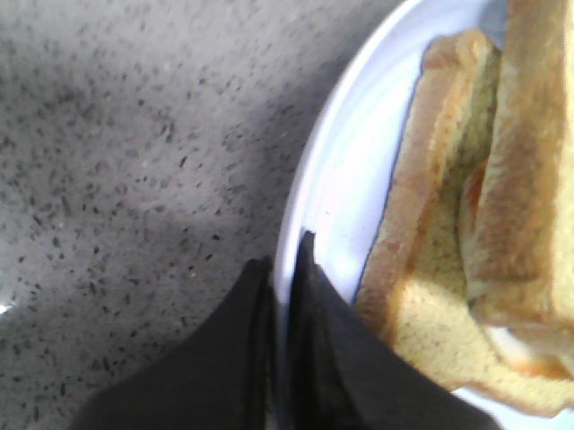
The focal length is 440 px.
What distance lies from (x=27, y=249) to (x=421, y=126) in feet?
0.418

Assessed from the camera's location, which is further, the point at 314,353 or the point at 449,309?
the point at 449,309

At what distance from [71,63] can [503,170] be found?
12.8cm

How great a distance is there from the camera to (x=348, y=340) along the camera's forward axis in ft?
0.263

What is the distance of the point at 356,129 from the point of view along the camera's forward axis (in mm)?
149

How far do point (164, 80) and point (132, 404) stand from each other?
4.22 inches

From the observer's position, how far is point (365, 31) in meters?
0.173

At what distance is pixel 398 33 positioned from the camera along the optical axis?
14.6cm

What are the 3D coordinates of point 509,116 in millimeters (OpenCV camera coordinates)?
(65, -23, 129)

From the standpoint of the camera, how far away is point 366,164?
15.2 centimetres

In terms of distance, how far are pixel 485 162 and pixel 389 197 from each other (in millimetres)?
33

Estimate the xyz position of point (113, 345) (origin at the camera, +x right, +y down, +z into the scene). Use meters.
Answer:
(-0.051, 0.044, 0.131)

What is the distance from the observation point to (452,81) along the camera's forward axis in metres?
0.149

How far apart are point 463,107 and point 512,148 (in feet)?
0.091

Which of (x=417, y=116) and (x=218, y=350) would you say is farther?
(x=417, y=116)

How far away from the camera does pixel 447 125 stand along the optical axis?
0.477 ft

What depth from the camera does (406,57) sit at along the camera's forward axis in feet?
0.517

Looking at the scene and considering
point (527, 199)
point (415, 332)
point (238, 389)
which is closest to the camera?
point (238, 389)

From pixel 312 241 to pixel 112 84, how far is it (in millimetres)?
77

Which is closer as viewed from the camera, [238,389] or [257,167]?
[238,389]

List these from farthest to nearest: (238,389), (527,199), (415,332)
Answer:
(415,332) → (527,199) → (238,389)

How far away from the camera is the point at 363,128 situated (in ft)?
0.496

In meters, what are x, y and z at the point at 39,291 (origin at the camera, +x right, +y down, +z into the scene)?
(-0.069, 0.027, 0.124)
